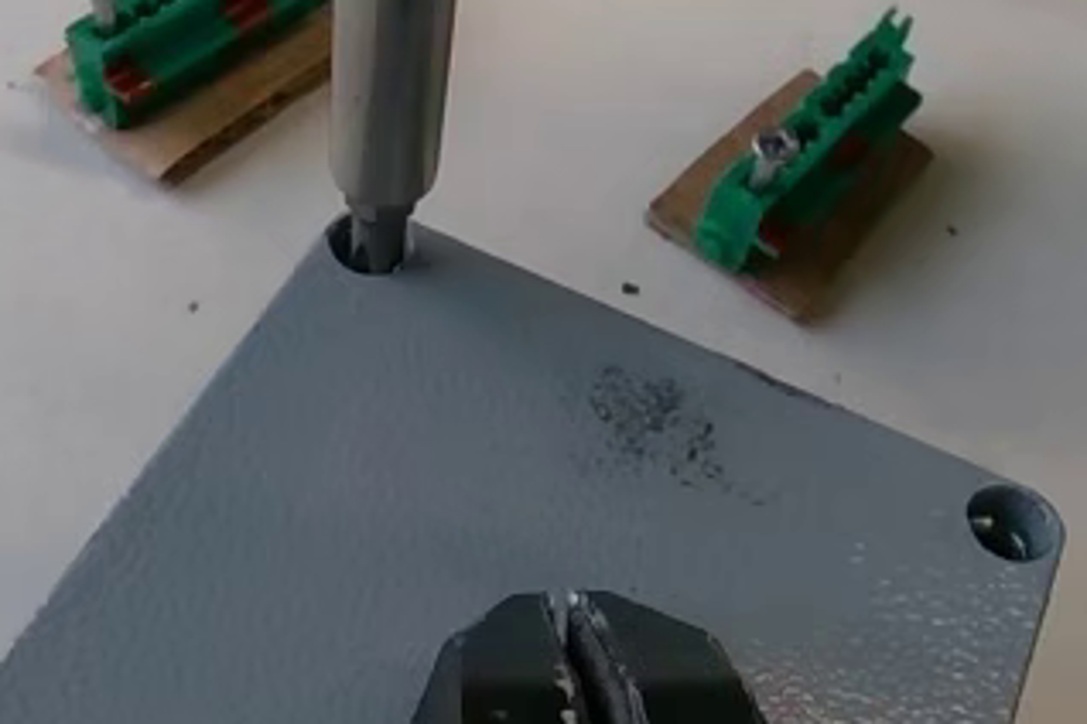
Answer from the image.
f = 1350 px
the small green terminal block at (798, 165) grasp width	0.014 m.
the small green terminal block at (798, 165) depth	0.191 m.
